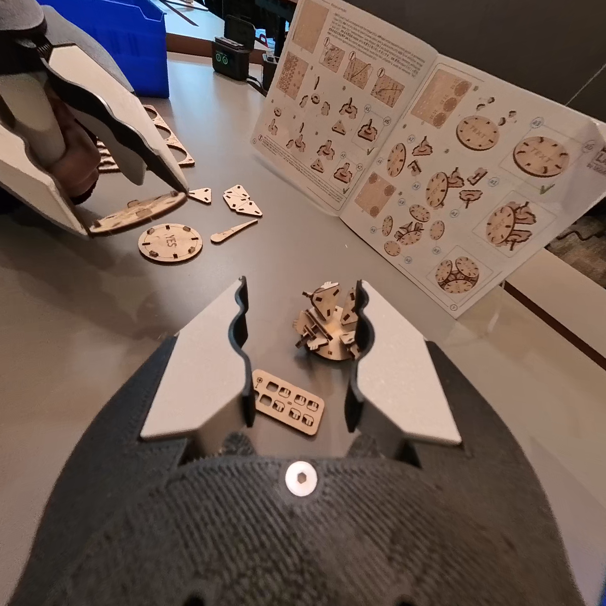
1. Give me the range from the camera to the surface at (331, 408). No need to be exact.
0.18m
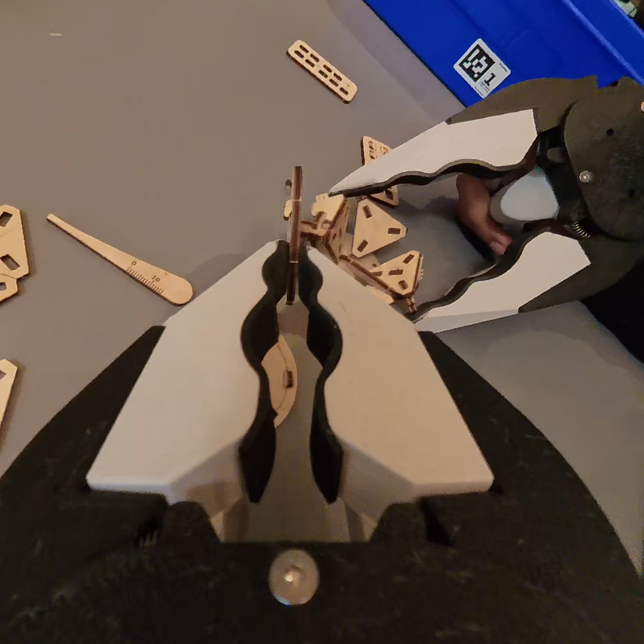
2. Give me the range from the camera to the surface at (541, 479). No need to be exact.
0.07m
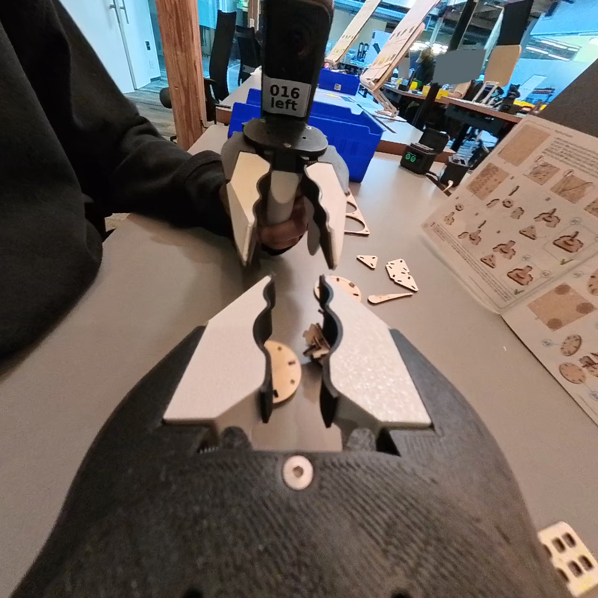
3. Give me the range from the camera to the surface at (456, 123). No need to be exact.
2.69m
